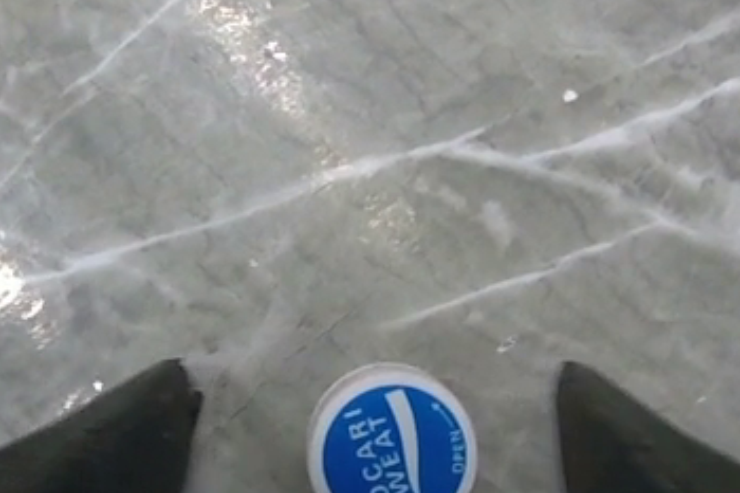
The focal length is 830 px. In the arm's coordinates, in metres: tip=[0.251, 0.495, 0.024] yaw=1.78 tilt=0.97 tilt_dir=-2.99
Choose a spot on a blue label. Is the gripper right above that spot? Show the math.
Blue label: pixel (394, 455)
Going straight down, the gripper lands at: (368, 384)
Offset right in the image ≈ 0.004 m
Offset up in the image ≈ -0.012 m
Image right, in the arm's axes = (cos(yaw), sin(yaw)) = (cos(1.78), sin(1.78)) = (-0.208, 0.978)
Image up, in the arm's axes = (-sin(yaw), cos(yaw)) = (-0.978, -0.208)
Move = offset right × image right + offset up × image up = 0.004 × (-0.208, 0.978) + (-0.012) × (-0.978, -0.208) = (0.011, 0.006) m
Target = tip + move = (0.251, 0.495) + (0.011, 0.006) = (0.262, 0.501) m
Distance to move = √(0.011² + 0.006²) = 0.013 m
Lined up (within 0.02 m)? 0.013 < 0.02, so yes
